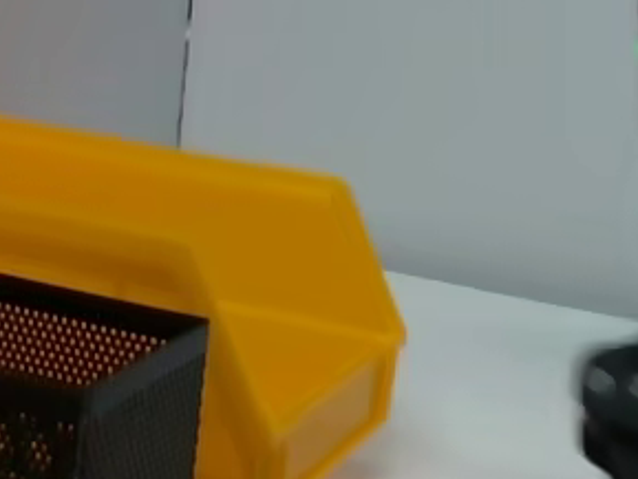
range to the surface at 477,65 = 0.878 m.
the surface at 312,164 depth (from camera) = 0.927 m.
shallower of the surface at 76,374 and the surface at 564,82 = The surface at 76,374.
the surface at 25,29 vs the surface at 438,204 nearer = The surface at 25,29.
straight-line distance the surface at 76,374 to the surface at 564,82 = 0.538 m.
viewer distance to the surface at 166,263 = 0.430 m.
